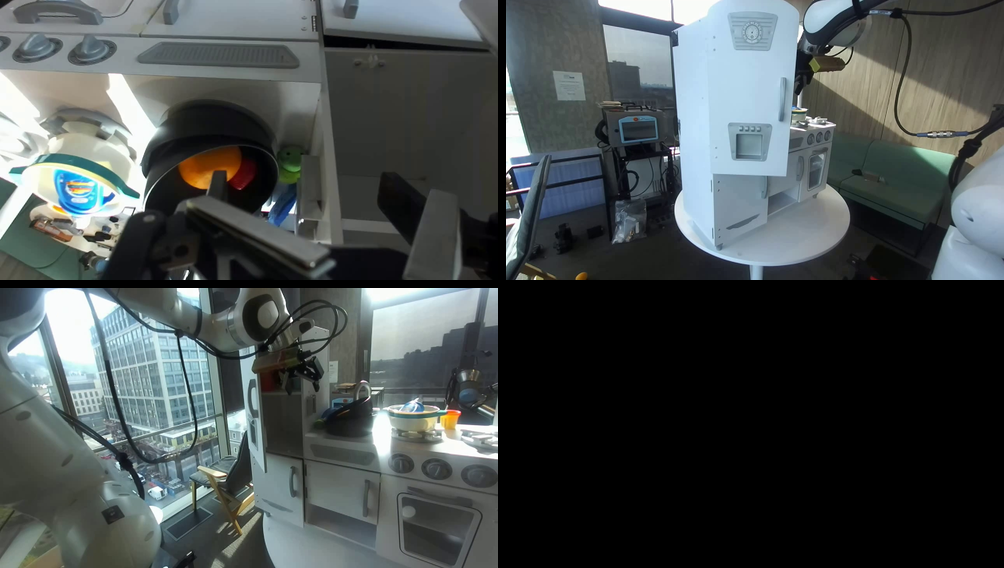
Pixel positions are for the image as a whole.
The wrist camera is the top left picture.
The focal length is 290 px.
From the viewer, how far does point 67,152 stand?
351 mm

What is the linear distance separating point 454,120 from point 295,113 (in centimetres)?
27.5

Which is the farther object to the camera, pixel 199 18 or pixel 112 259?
pixel 199 18

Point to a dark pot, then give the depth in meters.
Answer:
[210,122], 0.312 meters

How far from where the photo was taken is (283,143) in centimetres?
39.0

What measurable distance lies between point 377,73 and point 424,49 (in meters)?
0.06

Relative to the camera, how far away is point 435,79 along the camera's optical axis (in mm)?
391

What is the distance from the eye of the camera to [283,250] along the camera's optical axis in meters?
0.08

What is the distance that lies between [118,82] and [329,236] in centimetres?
28.6

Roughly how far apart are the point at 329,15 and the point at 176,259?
0.37m

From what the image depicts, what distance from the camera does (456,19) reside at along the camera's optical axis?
390 millimetres

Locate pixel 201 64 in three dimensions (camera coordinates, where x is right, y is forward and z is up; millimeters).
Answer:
(-57, 334, 91)

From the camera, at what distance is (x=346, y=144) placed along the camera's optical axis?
0.51m

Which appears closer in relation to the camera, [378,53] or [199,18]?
[378,53]

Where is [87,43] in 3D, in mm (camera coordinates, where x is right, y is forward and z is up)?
(-202, 356, 122)

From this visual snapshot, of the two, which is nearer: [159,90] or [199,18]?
[159,90]

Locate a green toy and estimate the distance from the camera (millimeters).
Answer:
(290,159), 372 millimeters

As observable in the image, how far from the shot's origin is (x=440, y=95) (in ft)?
1.34

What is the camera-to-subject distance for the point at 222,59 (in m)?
0.34
